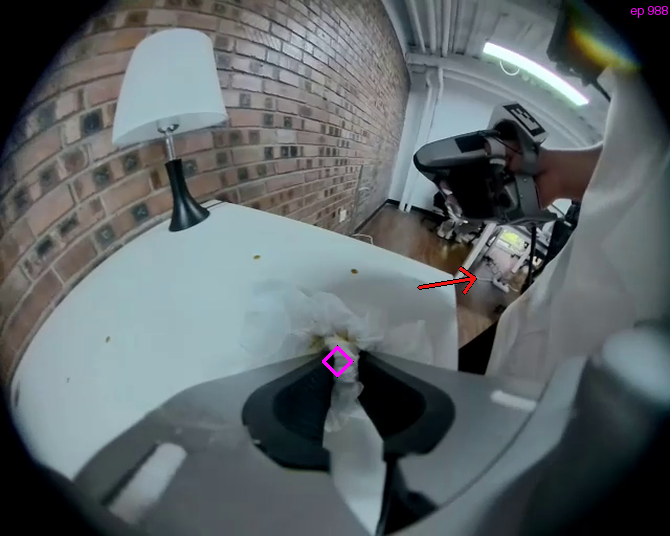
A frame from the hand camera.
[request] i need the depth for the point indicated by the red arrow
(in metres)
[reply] 1.54
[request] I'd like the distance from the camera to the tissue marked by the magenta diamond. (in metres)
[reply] 0.10
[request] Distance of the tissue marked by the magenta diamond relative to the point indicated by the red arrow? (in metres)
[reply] 2.13
